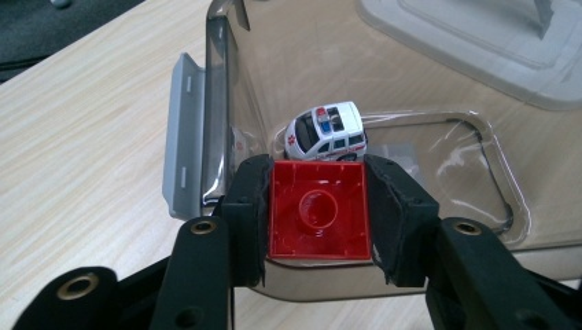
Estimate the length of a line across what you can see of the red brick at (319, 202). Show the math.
Actual size ≈ 3.5 cm
Opposite edges: (319, 161), (319, 259)
Size in the image = 259 - 161 = 98 px
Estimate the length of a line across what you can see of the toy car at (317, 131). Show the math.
Actual size ≈ 6.3 cm
Opposite edges: (286, 131), (364, 131)
Size in the image = 364 - 286 = 78 px
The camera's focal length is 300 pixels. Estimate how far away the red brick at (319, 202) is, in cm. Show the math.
Distance from the camera = focal length × actual size / size in the image = 300 × 3.5 / 98 = 10.7 cm
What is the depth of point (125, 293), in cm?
6.3
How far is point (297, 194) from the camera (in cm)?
10.7
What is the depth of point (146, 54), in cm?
31.1
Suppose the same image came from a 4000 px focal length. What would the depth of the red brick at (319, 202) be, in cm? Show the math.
Distance from the camera = focal length × actual size / size in the image = 4000 × 3.5 / 98 = 142.9 cm
